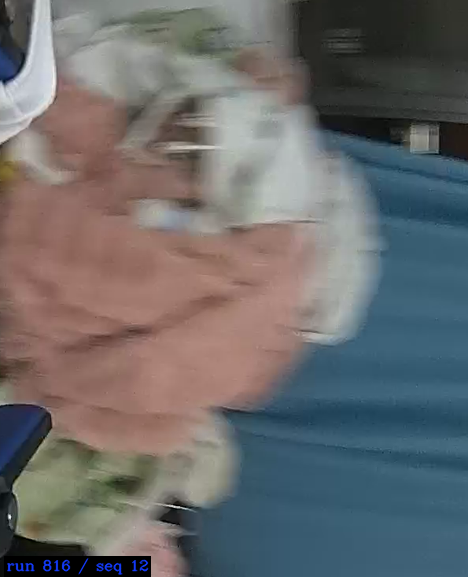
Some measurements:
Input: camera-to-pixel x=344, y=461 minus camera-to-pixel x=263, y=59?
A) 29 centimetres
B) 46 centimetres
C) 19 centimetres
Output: B
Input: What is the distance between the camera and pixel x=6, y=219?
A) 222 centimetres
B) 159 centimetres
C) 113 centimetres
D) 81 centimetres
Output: D
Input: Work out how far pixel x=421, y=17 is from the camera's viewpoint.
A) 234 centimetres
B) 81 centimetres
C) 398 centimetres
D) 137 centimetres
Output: D
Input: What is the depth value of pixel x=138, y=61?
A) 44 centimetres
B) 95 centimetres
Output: B
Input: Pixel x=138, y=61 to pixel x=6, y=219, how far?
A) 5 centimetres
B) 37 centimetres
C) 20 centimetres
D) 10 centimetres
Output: B
